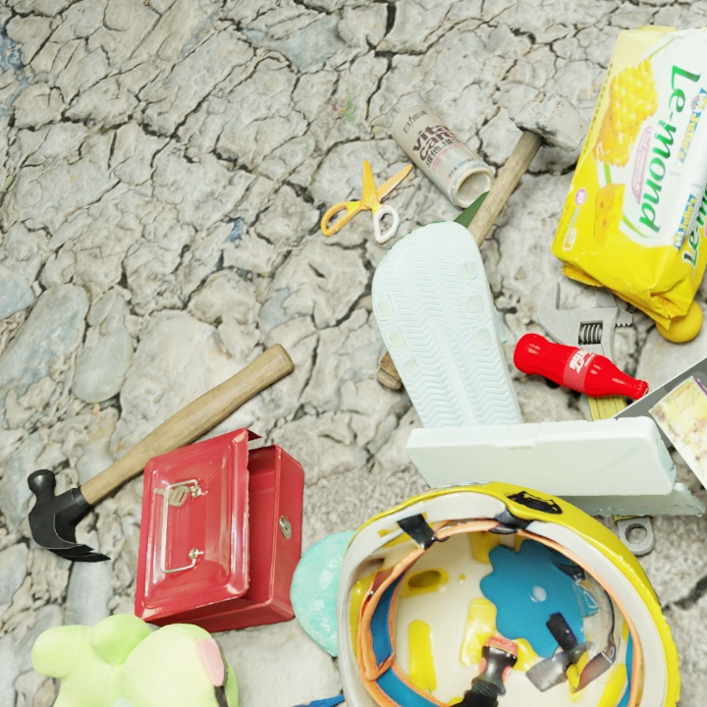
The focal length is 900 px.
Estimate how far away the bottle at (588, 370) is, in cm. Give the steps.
Edges: (515, 348), (647, 392)
Real size ≈ 11.8 cm
Size in pixels = √((647 - 515)² + (392 - 348)²) = 139 px
Depth = focal length · real size / size in pixels = 900 · 11.8 / 139 = 76.4 cm
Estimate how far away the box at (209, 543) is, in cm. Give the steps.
Edges: (218, 435), (218, 632)
Real size ≈ 17.6 cm
Size in pixels = 632 - 435 = 197 px
Depth = focal length · real size / size in pixels = 900 · 17.6 / 197 = 80.4 cm
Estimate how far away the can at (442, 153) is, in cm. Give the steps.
Edges: (401, 103), (490, 189)
Real size ≈ 13.2 cm
Size in pixels = √((490 - 401)² + (189 - 103)²) = 124 px
Depth = focal length · real size / size in pixels = 900 · 13.2 / 124 = 95.8 cm
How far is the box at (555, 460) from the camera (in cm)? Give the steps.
Edges: (413, 463), (674, 463)
Real size ≈ 19.6 cm
Size in pixels = 674 - 413 = 261 px
Depth = focal length · real size / size in pixels = 900 · 19.6 / 261 = 67.6 cm
